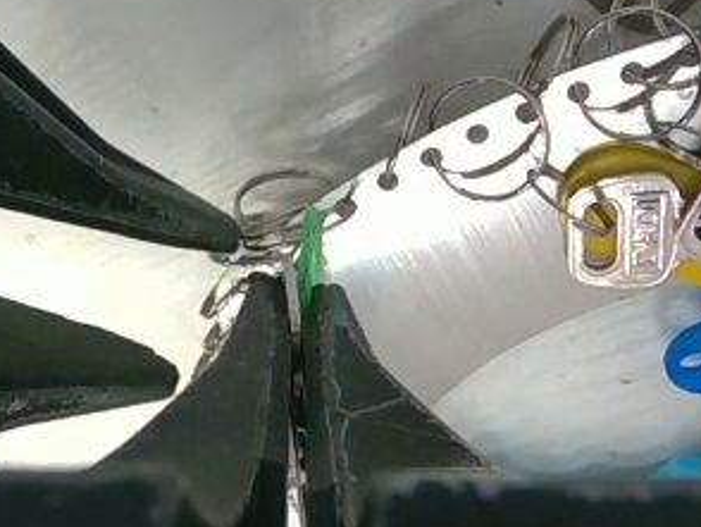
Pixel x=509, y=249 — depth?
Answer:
about 18.5 centimeters
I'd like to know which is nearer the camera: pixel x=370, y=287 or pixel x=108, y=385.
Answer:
pixel x=108, y=385
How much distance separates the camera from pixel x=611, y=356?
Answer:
about 20.7 centimeters
